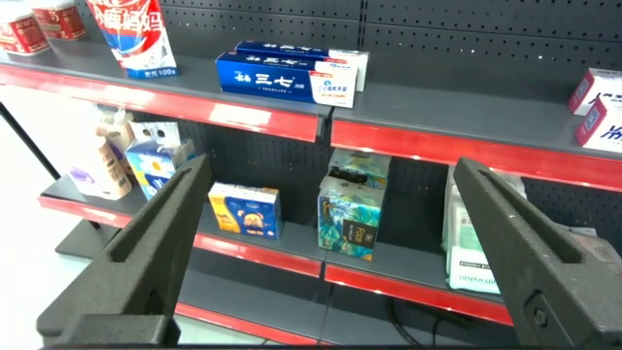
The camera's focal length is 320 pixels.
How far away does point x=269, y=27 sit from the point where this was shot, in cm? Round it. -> Its depth is about 72 cm.
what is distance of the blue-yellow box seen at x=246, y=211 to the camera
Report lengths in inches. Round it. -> I'd estimate 29 in.
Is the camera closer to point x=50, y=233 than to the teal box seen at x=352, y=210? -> no
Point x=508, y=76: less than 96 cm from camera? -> yes
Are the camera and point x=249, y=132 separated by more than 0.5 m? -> yes
